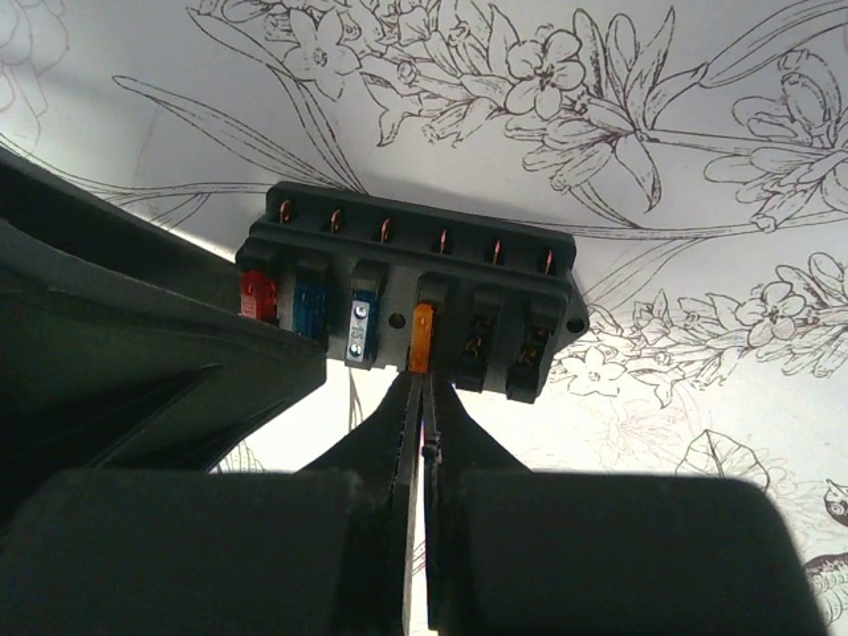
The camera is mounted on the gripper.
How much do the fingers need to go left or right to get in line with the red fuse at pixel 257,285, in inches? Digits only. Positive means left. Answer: 1.6
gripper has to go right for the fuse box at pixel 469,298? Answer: yes
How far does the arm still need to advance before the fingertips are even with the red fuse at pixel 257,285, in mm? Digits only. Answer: 15
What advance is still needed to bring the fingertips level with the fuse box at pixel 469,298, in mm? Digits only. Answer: 14
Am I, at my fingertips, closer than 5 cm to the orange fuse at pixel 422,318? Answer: yes
